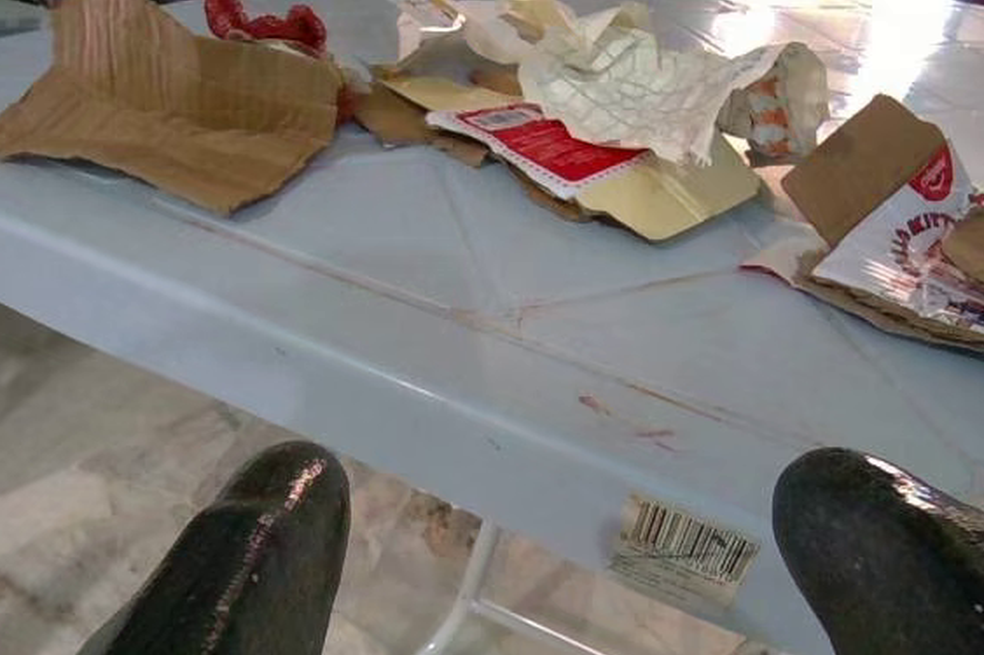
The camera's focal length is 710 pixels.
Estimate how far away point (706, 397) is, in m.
0.198
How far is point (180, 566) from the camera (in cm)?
6.6
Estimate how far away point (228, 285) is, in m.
0.214
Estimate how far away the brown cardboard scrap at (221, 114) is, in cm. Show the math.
Actual size ≈ 10.8 cm
Edges: (46, 72), (328, 141)
Size in the image = sqrt((328 - 46)^2 + (141 - 72)^2) = 290 px
Distance from the camera = focal length * actual size / size in the image = 710 * 10.8 / 290 = 26.4 cm
